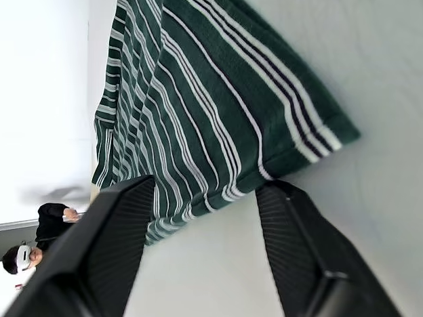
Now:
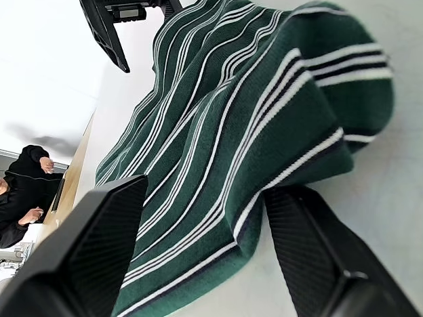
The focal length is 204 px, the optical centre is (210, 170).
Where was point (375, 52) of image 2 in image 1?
moved
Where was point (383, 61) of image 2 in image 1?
moved
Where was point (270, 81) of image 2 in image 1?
moved
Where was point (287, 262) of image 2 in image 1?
on the gripper
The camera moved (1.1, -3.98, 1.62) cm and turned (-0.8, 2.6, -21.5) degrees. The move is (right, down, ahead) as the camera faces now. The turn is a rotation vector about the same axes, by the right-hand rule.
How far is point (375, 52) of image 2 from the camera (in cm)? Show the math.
Match in image 1: it moved, so can't triangulate
Estimated depth ≈ 6.4 cm
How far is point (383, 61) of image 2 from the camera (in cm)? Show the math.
Match in image 1: it moved, so can't triangulate
Estimated depth ≈ 6.4 cm
